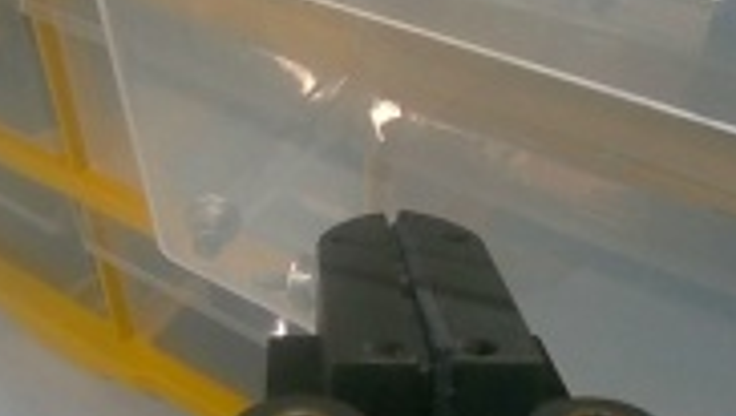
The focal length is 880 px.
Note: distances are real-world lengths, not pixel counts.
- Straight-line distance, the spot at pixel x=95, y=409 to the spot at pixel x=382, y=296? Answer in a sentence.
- As the crow flies, the spot at pixel x=95, y=409 to the spot at pixel x=382, y=296 is 313 mm.
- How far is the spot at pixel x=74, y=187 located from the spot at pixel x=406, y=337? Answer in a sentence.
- Taking depth into account, the spot at pixel x=74, y=187 and the spot at pixel x=406, y=337 are 247 mm apart.
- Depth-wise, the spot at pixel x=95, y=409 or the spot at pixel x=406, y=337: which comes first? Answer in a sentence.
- Depth-wise, of the spot at pixel x=95, y=409 and the spot at pixel x=406, y=337, the nearer is the spot at pixel x=406, y=337.
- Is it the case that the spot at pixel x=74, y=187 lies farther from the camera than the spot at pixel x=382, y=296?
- yes
